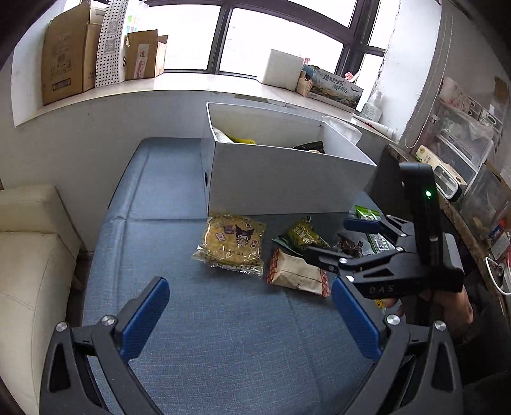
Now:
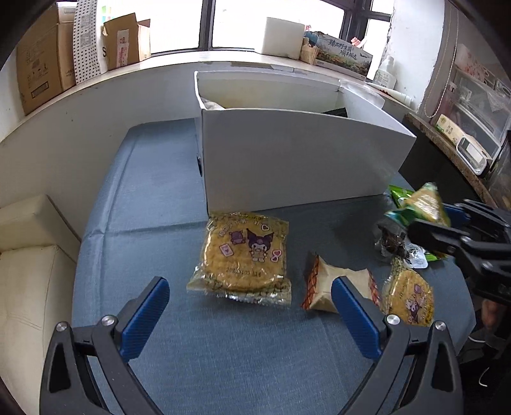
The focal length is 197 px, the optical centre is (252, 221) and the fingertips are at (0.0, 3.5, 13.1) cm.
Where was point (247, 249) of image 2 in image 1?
[235, 237]
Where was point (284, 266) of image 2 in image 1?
[259, 251]
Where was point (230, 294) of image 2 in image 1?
[221, 265]
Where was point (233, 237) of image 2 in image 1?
[225, 229]
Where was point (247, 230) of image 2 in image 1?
[235, 225]
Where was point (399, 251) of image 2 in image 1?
[354, 253]
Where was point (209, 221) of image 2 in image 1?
[209, 217]
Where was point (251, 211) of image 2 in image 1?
[240, 214]
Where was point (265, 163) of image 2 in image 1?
[252, 181]
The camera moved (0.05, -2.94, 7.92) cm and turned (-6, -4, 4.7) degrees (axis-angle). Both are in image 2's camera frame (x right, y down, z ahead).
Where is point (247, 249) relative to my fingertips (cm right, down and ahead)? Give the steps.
Same point in image 1: (235, 237)
Lens distortion: small
Corrected for the turn = (235, 237) rotated by (6, 4, -4.7) degrees = (249, 217)
Disparity in y = 217 - 249 = -32 px
Pixels from centre = 217 - 221 = -4 px
Depth = (focal length * move down - pixels from centre * move ahead) / disparity = (197 * (-2.94) - (-4) * 7.92) / (-32) = (-579.18 - (-31.68)) / (-32) = -547.5 / (-32) = 17.1 cm
Right of the camera = (x - centre x) * depth / focal length = (247 - 252) * 17.1 / 197 = -0.4 cm
Down from the camera = (y - centre y) * depth / focal length = (249 - 221) * 17.1 / 197 = 2.4 cm
From the fingertips = (right, down, depth) - fingertips = (-0.4, 2.4, 17.1) - (0.0, 3.5, 13.1) = (-0.4, -1.1, 4.0) cm
Between the fingers? no
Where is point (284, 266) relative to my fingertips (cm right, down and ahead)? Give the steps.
Same point in image 1: (259, 251)
Lens distortion: small
Corrected for the turn = (259, 251) rotated by (6, 4, -4.7) degrees = (274, 229)
Disparity in y = 229 - 266 = -37 px
Pixels from centre = 229 - 221 = 8 px
Depth = (focal length * move down - pixels from centre * move ahead) / disparity = (197 * (-2.94) - 8 * 7.92) / (-37) = (-579.18 - 63.36) / (-37) = -642.54 / (-37) = 17.4 cm
Right of the camera = (x - centre x) * depth / focal length = (284 - 252) * 17.4 / 197 = 2.8 cm
Down from the camera = (y - centre y) * depth / focal length = (266 - 221) * 17.4 / 197 = 4.0 cm
From the fingertips = (right, down, depth) - fingertips = (2.8, 4.0, 17.4) - (0.0, 3.5, 13.1) = (2.8, 0.5, 4.3) cm
Between the fingers? no
